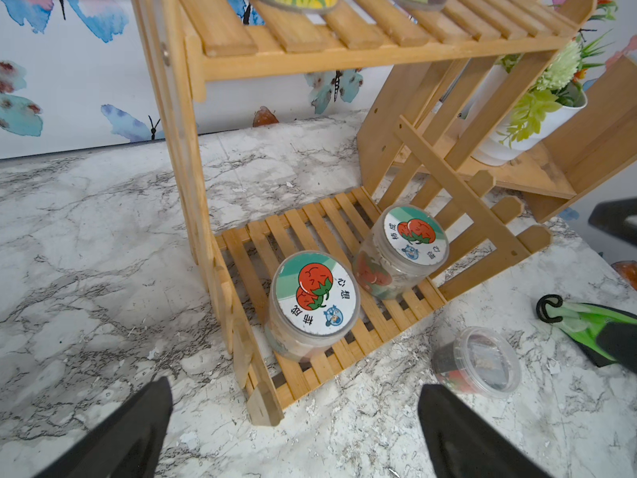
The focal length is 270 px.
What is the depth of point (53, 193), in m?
0.36
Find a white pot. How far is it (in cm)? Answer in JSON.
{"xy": [493, 153], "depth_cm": 42.1}
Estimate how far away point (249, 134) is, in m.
0.49
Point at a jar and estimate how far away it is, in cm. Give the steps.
Position in the image: (315, 291)
Endpoints: (268, 300), (359, 314)
Size in pixels = sqrt((359 - 268)^2 + (314 - 300)^2) = 92 px
Actual size: about 8.1 cm
Distance = focal length * actual size / size in pixels = 270 * 8.1 / 92 = 23.8 cm
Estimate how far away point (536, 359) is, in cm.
37.8
